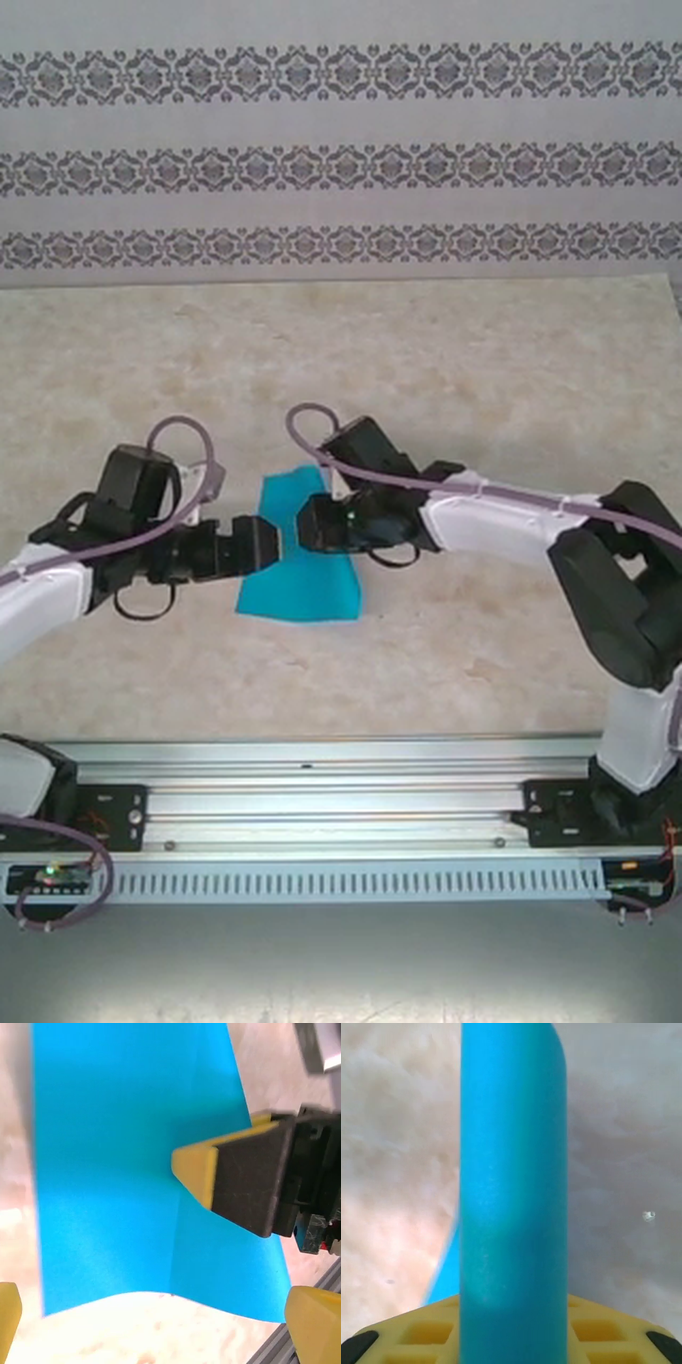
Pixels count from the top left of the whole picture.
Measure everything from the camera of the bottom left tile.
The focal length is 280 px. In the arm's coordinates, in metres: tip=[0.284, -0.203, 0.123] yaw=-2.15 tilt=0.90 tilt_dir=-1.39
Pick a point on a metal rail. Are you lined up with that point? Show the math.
Metal rail: pixel (284, 1352)
Going straight down, the gripper lands at: (33, 1264)
Error right in the picture ≈ 0.326 m
Error up in the picture ≈ -0.140 m
Picture right, in the arm's axes = (cos(yaw), sin(yaw)) = (cos(-2.15), sin(-2.15)) = (-0.547, -0.837)
Picture up, in the arm's axes = (-sin(yaw), cos(yaw)) = (0.837, -0.547)
Move = error right · picture right + error up · picture up = 0.326 · (-0.547, -0.837) + (-0.140) · (0.837, -0.547) = (-0.296, -0.196) m
Target = tip + move = (0.284, -0.203) + (-0.296, -0.196) = (-0.012, -0.399) m
Length of the move = √((-0.296)² + (-0.196)²) = 0.355 m
Lined up (within 0.02 m)? 0.355 ≥ 0.02, so no
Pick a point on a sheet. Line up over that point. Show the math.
Sheet: pixel (106, 1164)
Going straight down, the gripper lands at: (33, 1264)
Error right in the picture ≈ 0.037 m
Error up in the picture ≈ 0.066 m
Picture right, in the arm's axes = (cos(yaw), sin(yaw)) = (cos(-2.15), sin(-2.15)) = (-0.547, -0.837)
Picture up, in the arm's axes = (-sin(yaw), cos(yaw)) = (0.837, -0.547)
Move = error right · picture right + error up · picture up = 0.037 · (-0.547, -0.837) + 0.066 · (0.837, -0.547) = (0.035, -0.067) m
Target = tip + move = (0.284, -0.203) + (0.035, -0.067) = (0.319, -0.270) m
Length of the move = √(0.035² + (-0.067)²) = 0.076 m
Lined up before the move (within 0.02 m)? 0.076 ≥ 0.02, so no
